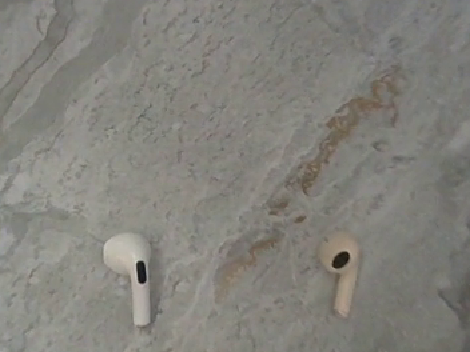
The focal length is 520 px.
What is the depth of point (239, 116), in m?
0.206
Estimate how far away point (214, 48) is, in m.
0.209
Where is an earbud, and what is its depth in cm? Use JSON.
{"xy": [339, 248], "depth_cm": 18.6}
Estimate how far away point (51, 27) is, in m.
0.201
